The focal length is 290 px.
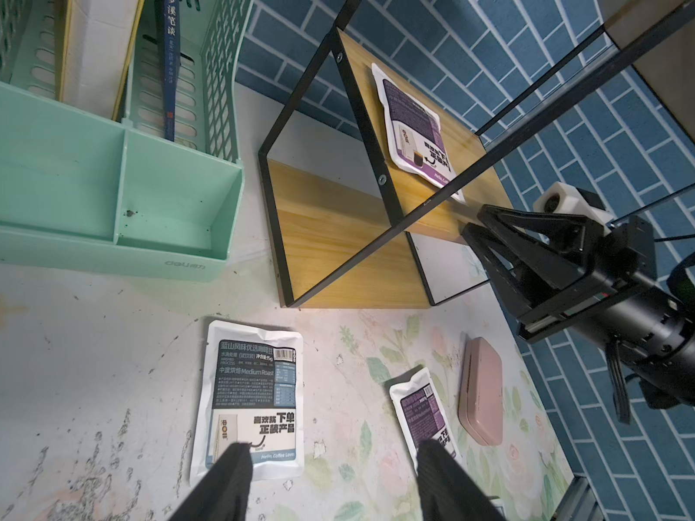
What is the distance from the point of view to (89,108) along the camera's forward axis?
23.4cm

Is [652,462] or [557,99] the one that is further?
[652,462]

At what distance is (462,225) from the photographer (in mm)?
274

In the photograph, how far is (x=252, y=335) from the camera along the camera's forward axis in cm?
27.2

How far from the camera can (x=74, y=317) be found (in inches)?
7.96

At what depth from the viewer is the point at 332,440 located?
290 millimetres

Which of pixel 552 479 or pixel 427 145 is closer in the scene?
pixel 427 145

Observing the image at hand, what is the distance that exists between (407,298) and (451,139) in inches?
8.52

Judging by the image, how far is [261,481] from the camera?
0.763 ft

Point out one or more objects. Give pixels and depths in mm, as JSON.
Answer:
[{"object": "back grey pouch", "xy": [252, 397], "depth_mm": 246}]

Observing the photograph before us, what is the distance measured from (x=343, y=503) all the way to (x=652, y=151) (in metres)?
0.78

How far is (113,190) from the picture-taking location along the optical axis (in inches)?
9.05

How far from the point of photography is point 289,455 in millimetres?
252

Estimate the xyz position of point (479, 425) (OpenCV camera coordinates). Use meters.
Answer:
(0.188, 0.222, 0.413)

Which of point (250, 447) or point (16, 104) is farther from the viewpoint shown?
point (250, 447)

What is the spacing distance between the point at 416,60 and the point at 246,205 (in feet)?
1.30

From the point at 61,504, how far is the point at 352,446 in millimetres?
232

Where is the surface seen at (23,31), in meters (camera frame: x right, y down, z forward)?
(-0.291, -0.193, 0.262)
